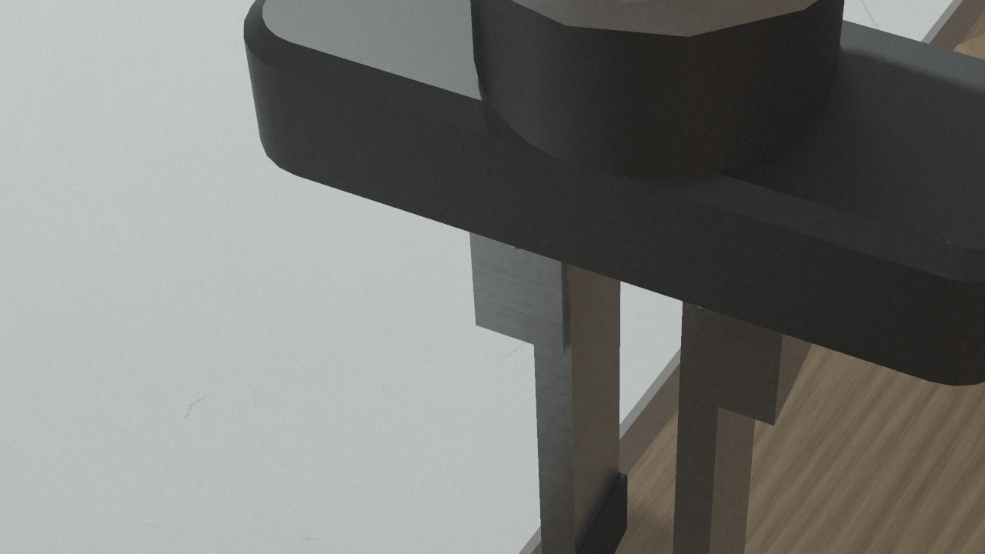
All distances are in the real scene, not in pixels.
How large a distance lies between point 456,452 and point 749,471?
17.5 centimetres

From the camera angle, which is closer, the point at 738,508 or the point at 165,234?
the point at 738,508

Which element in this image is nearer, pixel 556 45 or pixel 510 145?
pixel 556 45

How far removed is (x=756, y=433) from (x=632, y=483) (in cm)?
10.1

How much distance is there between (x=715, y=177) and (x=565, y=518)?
128 mm

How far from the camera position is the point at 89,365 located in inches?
25.76

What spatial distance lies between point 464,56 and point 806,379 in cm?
136.2

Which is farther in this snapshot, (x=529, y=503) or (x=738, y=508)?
(x=529, y=503)

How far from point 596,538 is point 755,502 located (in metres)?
1.175

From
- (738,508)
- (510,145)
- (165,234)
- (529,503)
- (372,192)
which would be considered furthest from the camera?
(165,234)

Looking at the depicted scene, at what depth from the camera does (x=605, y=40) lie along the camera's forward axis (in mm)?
342

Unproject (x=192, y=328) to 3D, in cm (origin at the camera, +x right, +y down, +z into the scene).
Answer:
(-8.3, 1.4, 66.5)

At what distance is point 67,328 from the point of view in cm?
66.2

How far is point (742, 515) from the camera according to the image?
1.591 ft

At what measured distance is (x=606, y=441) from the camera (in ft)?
1.575

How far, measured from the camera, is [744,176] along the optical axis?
0.367 meters

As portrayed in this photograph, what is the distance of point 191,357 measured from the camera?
0.658 meters

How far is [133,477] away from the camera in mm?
630

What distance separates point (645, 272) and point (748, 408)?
4.5 cm

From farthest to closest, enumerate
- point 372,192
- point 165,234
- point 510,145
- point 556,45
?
1. point 165,234
2. point 372,192
3. point 510,145
4. point 556,45

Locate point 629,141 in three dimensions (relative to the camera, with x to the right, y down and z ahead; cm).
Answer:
(2.0, -2.0, 35.7)

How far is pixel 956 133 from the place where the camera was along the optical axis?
1.217ft

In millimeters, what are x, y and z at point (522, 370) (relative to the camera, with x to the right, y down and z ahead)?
(8, 26, 661)
